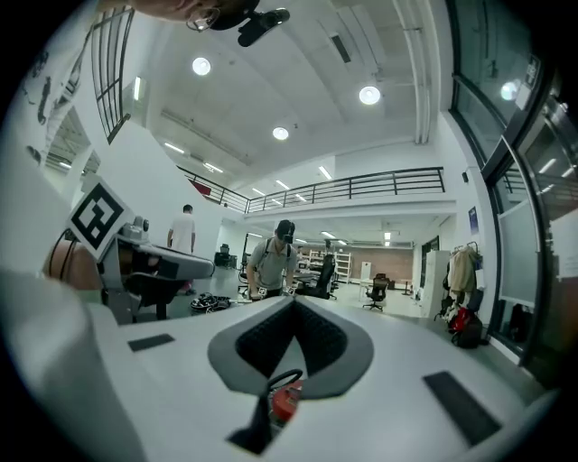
- depth diff point [331, 151] - point [394, 170]: 1.28 metres
- depth to point [205, 119]: 4.39 metres
- point [219, 149] farther than point [326, 118] by: 2.06 metres
- point [207, 240] camera range: 3.99 metres
- point [291, 141] camera range: 5.42 metres
